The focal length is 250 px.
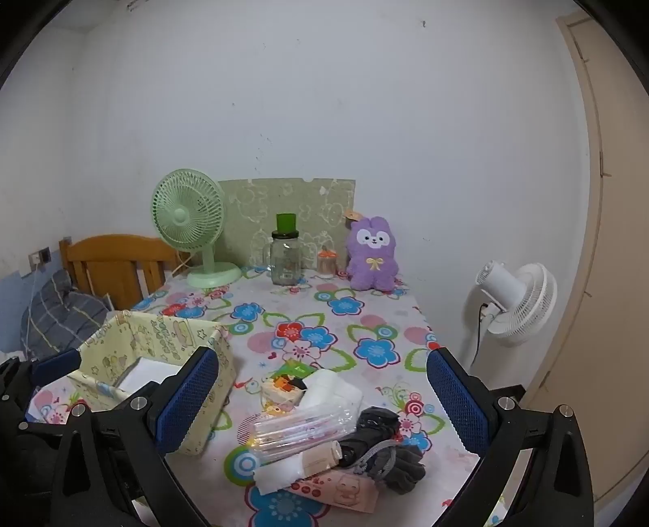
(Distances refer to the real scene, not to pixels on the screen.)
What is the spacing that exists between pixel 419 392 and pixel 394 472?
15.7cm

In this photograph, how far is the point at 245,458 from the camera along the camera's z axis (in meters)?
0.21

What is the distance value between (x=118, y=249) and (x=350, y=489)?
1.10m

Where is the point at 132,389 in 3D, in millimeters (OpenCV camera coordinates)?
(-286, 168, 267)

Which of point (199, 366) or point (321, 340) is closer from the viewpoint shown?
point (199, 366)

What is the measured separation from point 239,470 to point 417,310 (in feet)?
1.59

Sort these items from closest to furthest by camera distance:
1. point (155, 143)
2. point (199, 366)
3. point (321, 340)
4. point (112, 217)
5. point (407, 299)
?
point (199, 366) < point (321, 340) < point (407, 299) < point (155, 143) < point (112, 217)

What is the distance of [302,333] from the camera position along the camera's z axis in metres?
0.46

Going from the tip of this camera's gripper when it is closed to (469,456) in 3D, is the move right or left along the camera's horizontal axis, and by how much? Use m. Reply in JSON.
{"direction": "right", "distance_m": 0.174}

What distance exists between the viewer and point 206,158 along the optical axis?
2.235 ft

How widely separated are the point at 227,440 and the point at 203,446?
1.25 inches

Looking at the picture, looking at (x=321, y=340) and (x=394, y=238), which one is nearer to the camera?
(x=321, y=340)

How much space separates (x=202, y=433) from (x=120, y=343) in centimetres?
20.9

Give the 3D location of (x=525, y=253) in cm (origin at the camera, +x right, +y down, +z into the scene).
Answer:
(77.7, -9.5, 72.1)

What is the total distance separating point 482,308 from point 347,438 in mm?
654

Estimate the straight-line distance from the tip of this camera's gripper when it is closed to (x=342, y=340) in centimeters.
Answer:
32.3

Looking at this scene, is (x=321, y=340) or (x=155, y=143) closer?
(x=321, y=340)

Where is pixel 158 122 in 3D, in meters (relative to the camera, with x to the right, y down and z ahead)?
(-0.590, -0.562, 0.625)

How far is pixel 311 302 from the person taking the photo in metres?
0.58

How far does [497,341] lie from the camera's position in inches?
24.51

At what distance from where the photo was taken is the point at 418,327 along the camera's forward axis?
0.48m

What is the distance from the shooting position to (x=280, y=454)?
0.20 m

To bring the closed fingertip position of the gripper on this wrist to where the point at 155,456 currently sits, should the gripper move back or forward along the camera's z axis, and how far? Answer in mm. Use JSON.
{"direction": "back", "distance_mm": 87}

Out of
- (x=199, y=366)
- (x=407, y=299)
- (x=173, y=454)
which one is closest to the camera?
(x=199, y=366)

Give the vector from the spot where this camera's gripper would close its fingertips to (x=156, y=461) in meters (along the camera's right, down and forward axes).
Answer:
(-0.045, 0.012, -0.088)

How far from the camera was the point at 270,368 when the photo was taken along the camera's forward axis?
1.202 feet

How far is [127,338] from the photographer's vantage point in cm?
30.4
